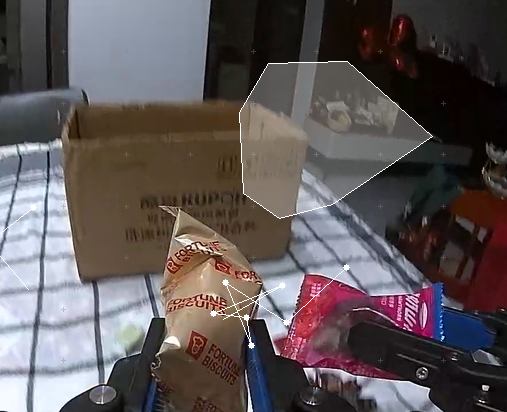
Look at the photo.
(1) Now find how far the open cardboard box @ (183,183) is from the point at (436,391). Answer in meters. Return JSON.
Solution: {"value_m": 0.264}
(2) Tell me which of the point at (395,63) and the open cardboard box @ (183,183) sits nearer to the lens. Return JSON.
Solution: {"value": "open cardboard box @ (183,183)"}
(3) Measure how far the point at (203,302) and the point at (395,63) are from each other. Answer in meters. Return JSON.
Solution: {"value_m": 2.796}
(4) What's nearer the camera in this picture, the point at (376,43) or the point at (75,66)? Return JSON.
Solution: {"value": "point at (75,66)"}
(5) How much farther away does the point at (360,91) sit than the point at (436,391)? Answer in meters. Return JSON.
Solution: {"value_m": 2.592}
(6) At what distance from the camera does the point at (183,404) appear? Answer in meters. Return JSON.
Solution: {"value_m": 0.089}
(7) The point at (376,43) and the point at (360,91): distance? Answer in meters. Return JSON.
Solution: {"value_m": 0.432}
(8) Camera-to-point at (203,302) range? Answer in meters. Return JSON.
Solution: {"value_m": 0.103}
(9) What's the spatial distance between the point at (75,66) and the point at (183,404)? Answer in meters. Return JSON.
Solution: {"value_m": 1.496}
